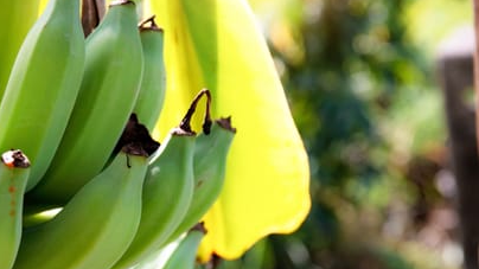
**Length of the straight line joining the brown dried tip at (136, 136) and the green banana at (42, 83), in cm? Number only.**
7.5

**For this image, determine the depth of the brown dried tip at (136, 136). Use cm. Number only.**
69.7

